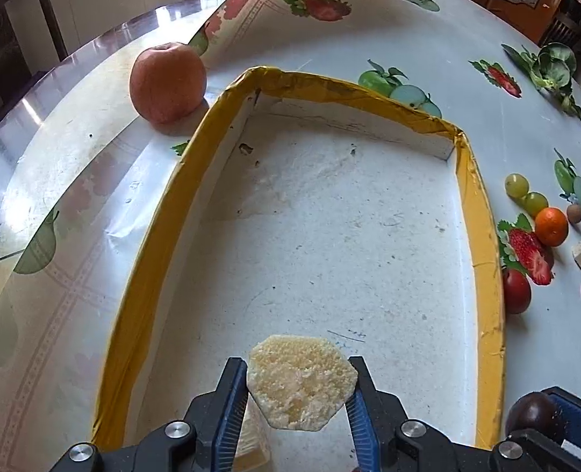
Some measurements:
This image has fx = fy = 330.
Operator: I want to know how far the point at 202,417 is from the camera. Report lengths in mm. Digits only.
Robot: 82
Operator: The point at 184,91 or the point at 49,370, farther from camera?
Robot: point at 184,91
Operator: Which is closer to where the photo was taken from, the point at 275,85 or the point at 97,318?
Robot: point at 97,318
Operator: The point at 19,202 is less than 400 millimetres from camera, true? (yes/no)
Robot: Yes.
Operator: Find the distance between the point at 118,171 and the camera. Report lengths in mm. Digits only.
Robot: 235
